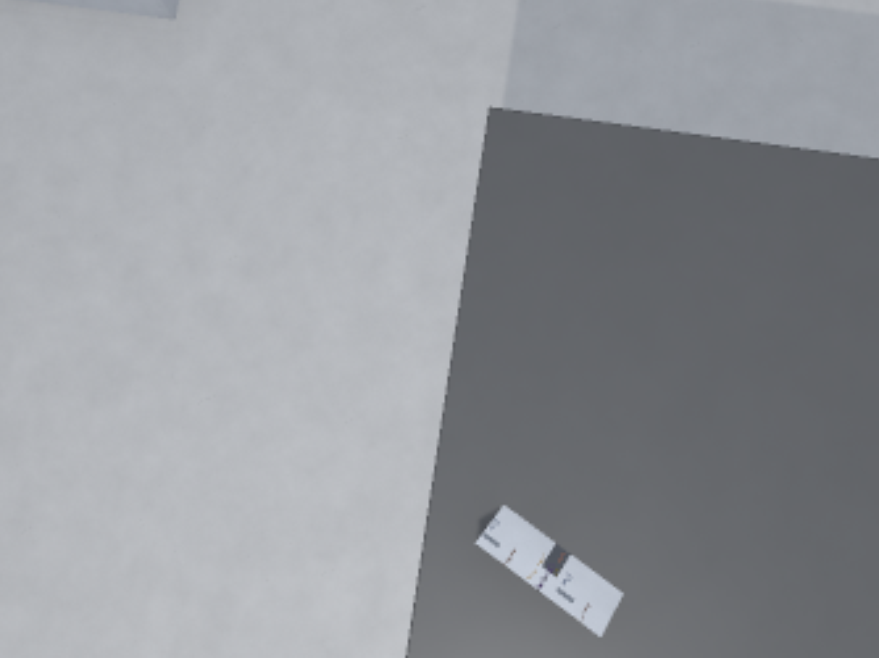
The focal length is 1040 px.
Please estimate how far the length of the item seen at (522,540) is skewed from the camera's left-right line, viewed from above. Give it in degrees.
37 deg

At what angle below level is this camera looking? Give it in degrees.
80 deg

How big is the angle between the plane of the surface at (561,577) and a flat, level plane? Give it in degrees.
46 deg

